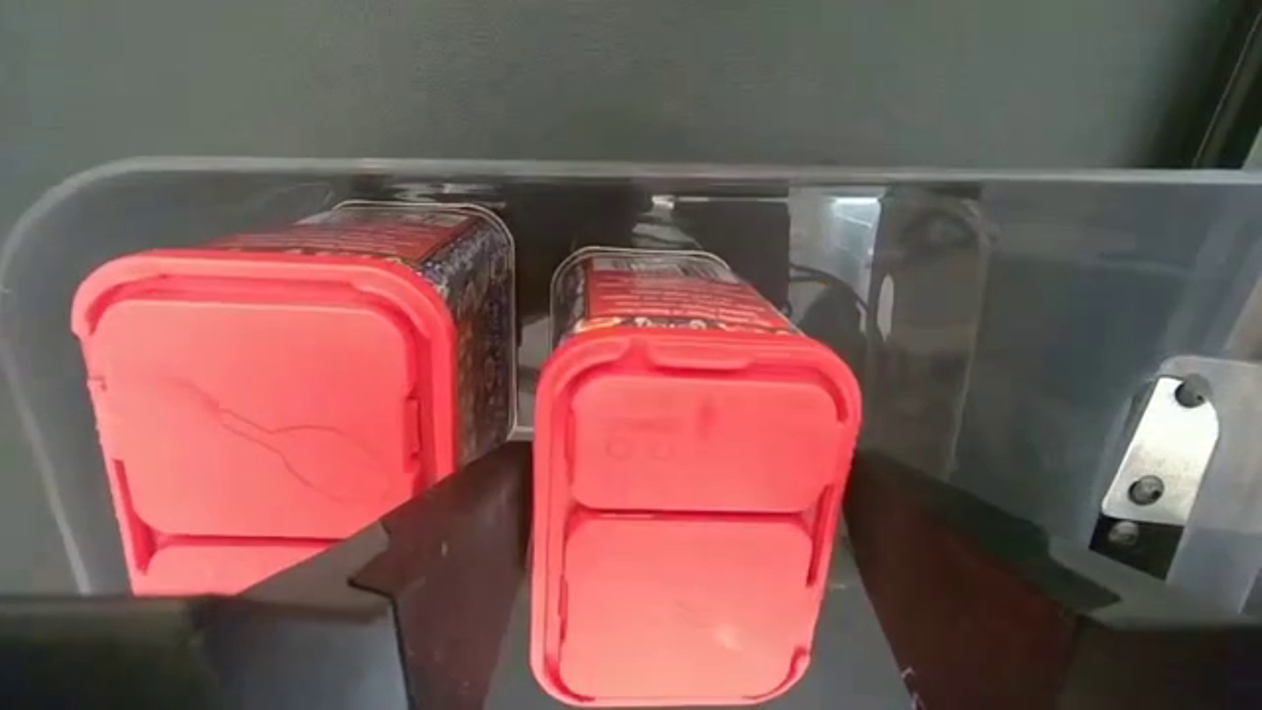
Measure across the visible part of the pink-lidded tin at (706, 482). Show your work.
Actual span ≈ 4.5 cm
Edge pixels: (534, 475), (843, 488)
Apparent span = √((843 - 534)² + (488 - 475)²) = 309 px
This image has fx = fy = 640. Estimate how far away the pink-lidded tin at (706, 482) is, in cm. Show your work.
Distance from the camera = focal length × actual span / apparent span = 640 × 4.5 / 309 = 9.3 cm
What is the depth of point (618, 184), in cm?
16.3
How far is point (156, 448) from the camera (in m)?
0.086
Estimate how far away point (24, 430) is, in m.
0.171
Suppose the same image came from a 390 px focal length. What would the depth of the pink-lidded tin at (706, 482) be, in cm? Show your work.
Distance from the camera = focal length × actual span / apparent span = 390 × 4.5 / 309 = 5.7 cm
